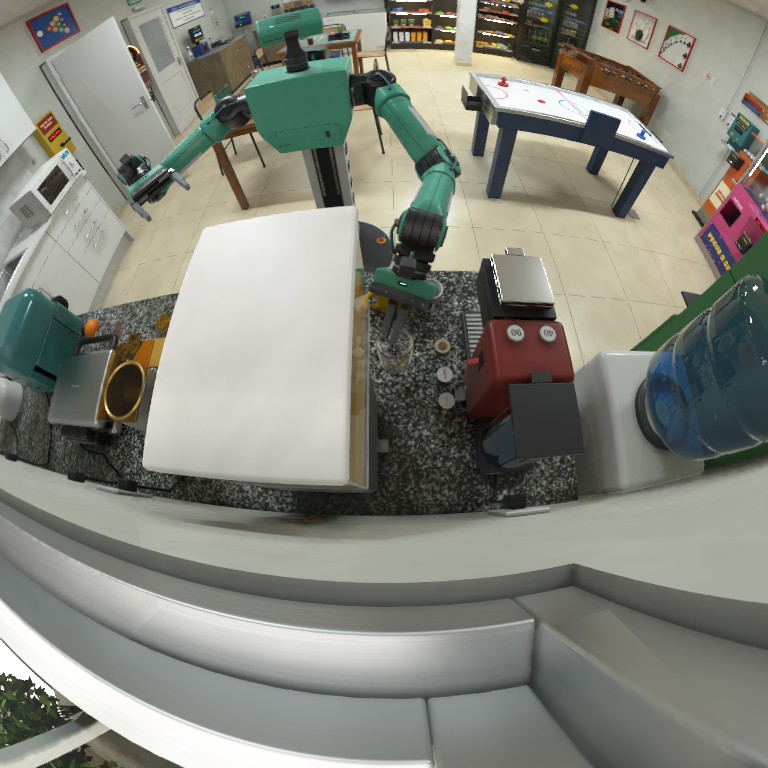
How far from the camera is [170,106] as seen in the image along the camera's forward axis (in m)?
2.660

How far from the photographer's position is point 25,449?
727 mm

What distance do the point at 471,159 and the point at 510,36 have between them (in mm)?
4829

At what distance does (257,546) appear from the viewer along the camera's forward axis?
0.188 m

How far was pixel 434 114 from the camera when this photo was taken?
2.705m

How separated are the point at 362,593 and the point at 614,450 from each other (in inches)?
27.45

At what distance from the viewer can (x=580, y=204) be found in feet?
7.055

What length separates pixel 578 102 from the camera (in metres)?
1.596

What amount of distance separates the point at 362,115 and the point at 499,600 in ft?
13.015

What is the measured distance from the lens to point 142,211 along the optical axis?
0.560 meters

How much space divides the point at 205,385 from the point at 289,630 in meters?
0.250

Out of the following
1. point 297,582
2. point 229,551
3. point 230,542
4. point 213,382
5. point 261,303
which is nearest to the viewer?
point 297,582

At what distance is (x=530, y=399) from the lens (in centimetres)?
46.5

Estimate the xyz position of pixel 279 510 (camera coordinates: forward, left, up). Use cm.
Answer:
(66.3, 22.7, -27.5)

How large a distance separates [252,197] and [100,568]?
2.901 metres

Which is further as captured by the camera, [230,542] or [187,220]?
[187,220]

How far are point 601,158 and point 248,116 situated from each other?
3.063 metres

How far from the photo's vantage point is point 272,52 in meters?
3.697

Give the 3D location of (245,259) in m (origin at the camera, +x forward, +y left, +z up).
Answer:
(0.330, 0.154, 0.138)

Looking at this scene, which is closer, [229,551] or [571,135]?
[229,551]

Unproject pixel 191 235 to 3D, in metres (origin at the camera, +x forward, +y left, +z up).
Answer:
(2.203, 1.564, 1.206)

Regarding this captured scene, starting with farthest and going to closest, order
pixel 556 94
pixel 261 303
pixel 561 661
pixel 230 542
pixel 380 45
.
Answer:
pixel 380 45, pixel 556 94, pixel 261 303, pixel 230 542, pixel 561 661

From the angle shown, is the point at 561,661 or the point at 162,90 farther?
the point at 162,90
